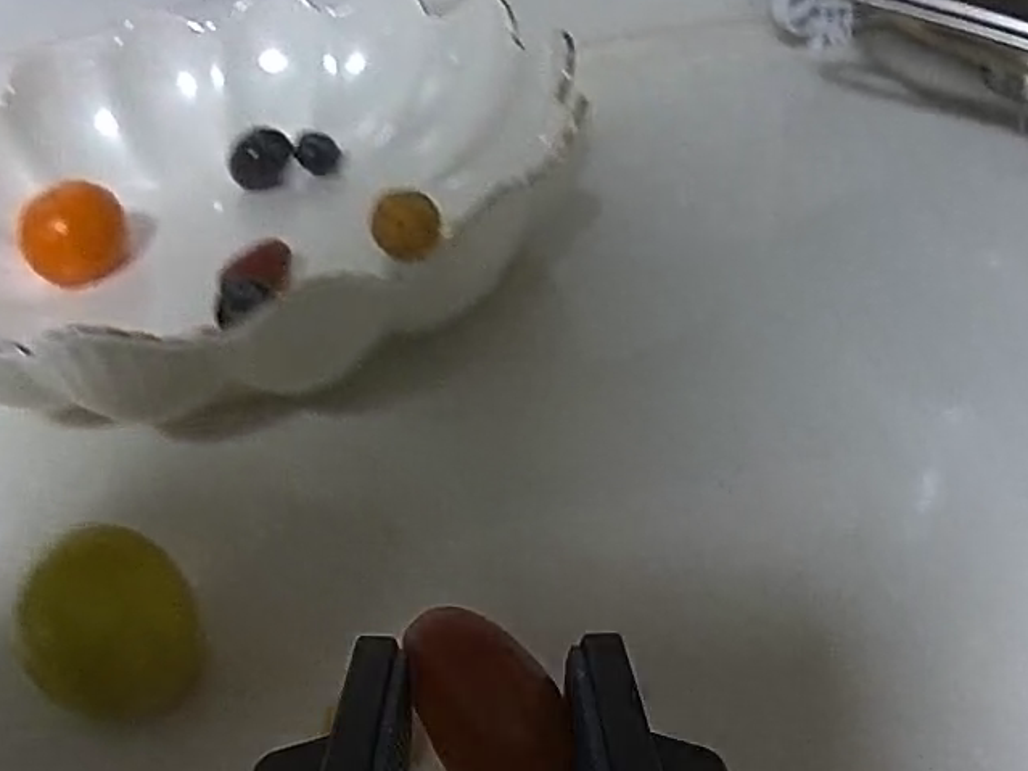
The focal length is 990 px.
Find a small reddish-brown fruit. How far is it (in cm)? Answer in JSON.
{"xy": [493, 717], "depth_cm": 10.9}
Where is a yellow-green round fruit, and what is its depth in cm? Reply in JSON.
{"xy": [106, 620], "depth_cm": 20.9}
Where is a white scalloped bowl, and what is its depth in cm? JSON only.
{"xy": [135, 379], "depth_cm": 25.9}
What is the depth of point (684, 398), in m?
0.31
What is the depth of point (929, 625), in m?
0.23
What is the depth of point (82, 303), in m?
0.36
